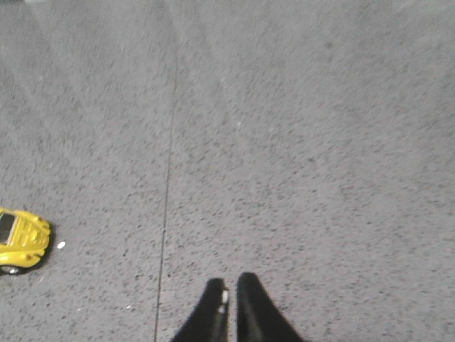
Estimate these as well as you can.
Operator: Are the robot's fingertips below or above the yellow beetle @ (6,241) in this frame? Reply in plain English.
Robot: In the frame, the robot's fingertips are below the yellow beetle @ (6,241).
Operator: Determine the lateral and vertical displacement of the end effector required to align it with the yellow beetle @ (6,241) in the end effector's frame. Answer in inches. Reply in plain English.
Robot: The sideways and vertical offset from the gripper's axis to the yellow beetle @ (6,241) is 6.4 inches left and 2.6 inches down.
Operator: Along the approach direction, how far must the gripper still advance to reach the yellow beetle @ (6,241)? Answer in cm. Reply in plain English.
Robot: Counting only the direction the gripper points, the yellow beetle @ (6,241) is ahead of the jaw tips by 16.9 centimeters.
